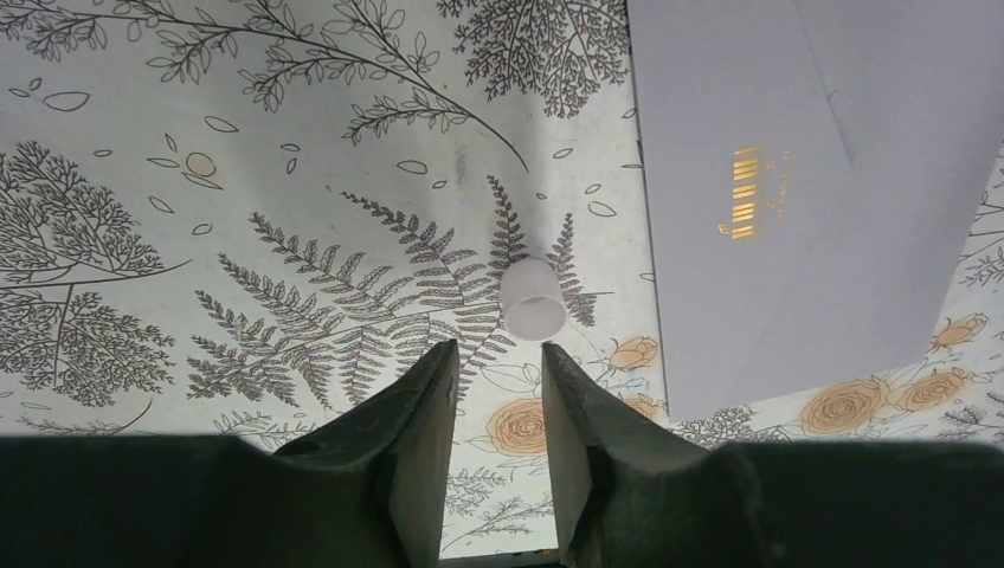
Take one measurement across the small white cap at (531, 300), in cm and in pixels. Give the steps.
True span ≈ 1.9 cm
Opposite edges: (502, 306), (562, 294)
Span in the image = √((562 - 502)² + (306 - 294)²) = 61 px
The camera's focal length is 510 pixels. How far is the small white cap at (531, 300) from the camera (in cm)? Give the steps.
Depth = focal length · true span / span in the image = 510 · 1.9 / 61 = 15.9 cm
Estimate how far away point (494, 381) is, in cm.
20.4
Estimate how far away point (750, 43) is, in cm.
13.3
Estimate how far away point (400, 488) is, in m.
0.065
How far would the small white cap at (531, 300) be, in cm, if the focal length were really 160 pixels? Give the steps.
Depth = focal length · true span / span in the image = 160 · 1.9 / 61 = 5.0 cm
